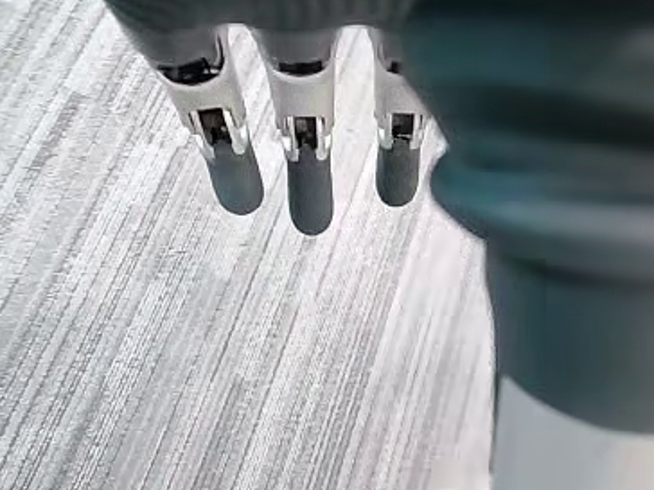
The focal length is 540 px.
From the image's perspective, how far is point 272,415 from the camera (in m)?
0.55

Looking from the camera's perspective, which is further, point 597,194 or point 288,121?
point 288,121

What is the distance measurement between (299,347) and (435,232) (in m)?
0.25

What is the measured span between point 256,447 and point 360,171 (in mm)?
346

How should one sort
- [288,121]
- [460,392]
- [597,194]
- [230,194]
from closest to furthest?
1. [597,194]
2. [288,121]
3. [230,194]
4. [460,392]

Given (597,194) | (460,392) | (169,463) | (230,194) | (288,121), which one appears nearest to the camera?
(597,194)

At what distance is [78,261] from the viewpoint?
530 millimetres

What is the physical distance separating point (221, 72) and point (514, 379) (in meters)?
0.10

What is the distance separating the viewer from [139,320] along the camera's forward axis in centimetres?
53.2

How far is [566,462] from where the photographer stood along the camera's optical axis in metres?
0.06

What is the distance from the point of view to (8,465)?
46.6 centimetres

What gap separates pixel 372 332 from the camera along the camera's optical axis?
621 millimetres

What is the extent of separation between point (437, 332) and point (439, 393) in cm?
7.6

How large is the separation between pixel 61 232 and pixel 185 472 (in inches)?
10.42

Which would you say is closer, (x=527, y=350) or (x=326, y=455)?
(x=527, y=350)

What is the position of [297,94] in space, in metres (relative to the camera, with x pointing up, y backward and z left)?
(0.037, -0.138, 0.007)

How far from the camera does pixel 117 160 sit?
0.57m

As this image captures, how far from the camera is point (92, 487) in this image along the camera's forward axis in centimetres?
48.1

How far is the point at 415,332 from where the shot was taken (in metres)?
0.65

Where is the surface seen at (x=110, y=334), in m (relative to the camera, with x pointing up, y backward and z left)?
(-0.088, -0.521, 0.211)

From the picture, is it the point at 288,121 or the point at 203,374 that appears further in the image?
the point at 203,374

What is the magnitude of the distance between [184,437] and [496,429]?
1.628ft

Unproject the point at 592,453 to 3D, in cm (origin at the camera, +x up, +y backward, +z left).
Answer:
(-2.5, -6.2, -3.2)
